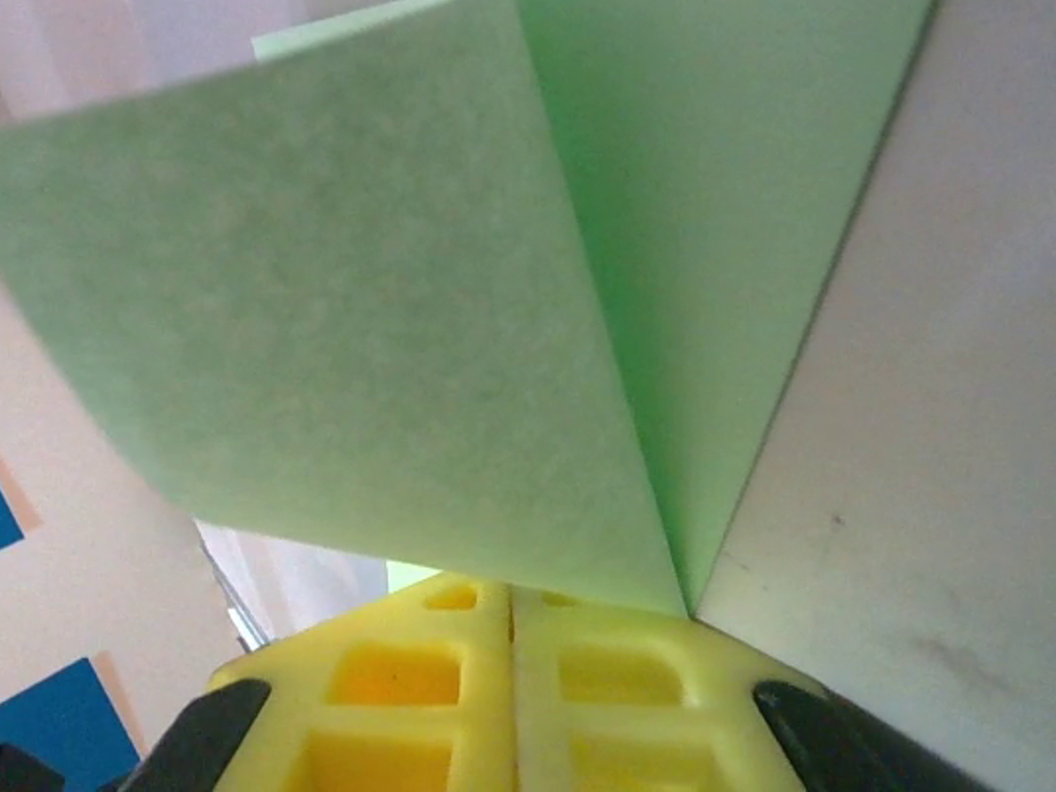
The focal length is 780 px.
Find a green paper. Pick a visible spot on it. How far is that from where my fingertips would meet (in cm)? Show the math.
Where the fingertips would meet: pixel (513, 596), depth ≈ 9.4 cm
Green paper: pixel (298, 270), depth ≈ 5.6 cm
Forward = object depth - fingertip depth = 5.6 - 9.4 = -3.8 cm
Right of the fingertips ≈ -1.6 cm
Down from the fingertips ≈ -3.7 cm
Total distance = sqrt(forward^2 + right^2 + down^2) = sqrt((-3.8)^2 + (-1.6)^2 + (-3.7)^2) = 5.5 cm
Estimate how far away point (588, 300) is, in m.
0.060
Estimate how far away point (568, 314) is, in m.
0.060
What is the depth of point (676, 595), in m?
0.073
